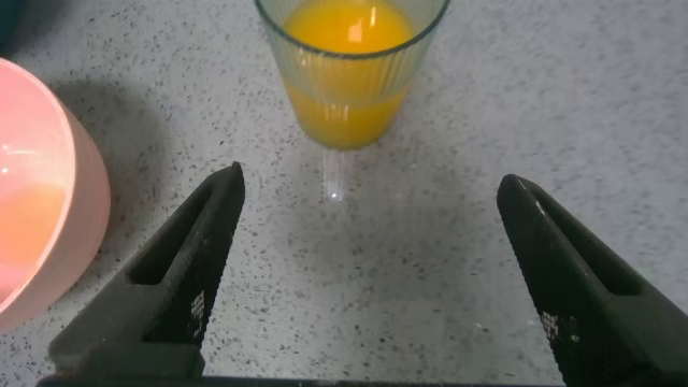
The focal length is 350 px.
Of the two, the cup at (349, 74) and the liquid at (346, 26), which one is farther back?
The liquid.
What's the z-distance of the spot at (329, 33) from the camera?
Around 19.0 cm.
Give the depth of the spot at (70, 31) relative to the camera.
Around 25.9 cm.
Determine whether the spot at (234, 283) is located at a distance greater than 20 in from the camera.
No.
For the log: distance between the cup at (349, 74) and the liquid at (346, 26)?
Around 6.4 cm.
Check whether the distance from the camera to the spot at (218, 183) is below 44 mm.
No.
